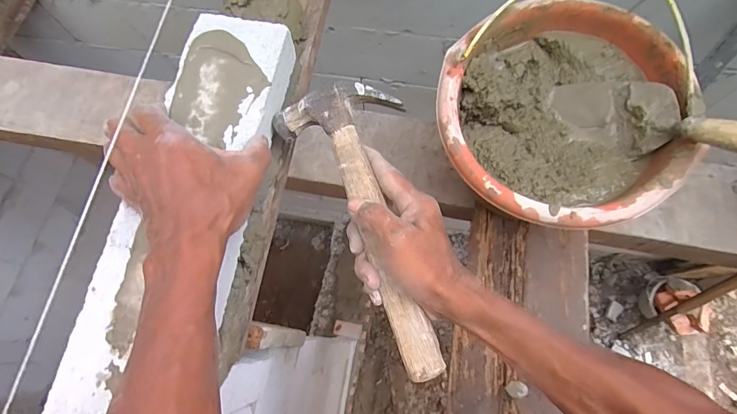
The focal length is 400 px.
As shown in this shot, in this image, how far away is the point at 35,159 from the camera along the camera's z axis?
1528 mm

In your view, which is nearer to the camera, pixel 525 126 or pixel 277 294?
pixel 525 126

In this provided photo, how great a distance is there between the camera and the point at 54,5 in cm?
107.5

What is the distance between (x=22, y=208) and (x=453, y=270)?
1843 millimetres

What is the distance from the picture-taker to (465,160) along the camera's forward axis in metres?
0.432

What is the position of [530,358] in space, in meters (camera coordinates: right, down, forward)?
(0.129, 0.120, 0.315)

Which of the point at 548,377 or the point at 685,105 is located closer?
the point at 548,377

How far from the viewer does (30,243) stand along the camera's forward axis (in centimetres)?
158.2

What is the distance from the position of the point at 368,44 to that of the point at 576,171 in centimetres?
69.1

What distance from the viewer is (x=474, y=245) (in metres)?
0.589

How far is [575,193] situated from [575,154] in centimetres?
5.6

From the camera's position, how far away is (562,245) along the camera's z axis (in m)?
0.580

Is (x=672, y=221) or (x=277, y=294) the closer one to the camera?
(x=672, y=221)

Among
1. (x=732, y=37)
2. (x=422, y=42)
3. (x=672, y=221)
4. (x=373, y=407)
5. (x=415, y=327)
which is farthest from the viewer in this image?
(x=373, y=407)

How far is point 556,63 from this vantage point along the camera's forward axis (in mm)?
514

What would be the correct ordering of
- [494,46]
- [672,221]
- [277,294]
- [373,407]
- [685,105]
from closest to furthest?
1. [685,105]
2. [494,46]
3. [672,221]
4. [373,407]
5. [277,294]

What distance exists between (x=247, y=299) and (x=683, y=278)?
2448mm

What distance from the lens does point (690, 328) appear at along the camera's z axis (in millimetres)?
1922

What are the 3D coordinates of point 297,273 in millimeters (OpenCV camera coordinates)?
(-455, 426, 2548)

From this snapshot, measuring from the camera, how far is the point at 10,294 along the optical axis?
1540 millimetres

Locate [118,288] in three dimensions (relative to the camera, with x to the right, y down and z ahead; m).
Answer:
(-0.208, 0.068, 0.331)

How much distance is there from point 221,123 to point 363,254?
0.184 m

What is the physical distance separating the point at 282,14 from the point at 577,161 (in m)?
0.391
